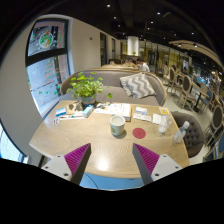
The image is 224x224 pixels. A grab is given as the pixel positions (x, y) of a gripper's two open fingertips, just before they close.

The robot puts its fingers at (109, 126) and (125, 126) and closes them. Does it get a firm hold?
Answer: Yes

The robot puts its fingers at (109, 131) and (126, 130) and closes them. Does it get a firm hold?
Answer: No

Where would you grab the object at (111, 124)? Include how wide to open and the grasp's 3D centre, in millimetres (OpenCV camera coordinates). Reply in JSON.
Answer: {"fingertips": [[109, 126], [125, 126]], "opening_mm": 90, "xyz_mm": [31, 84, 495]}

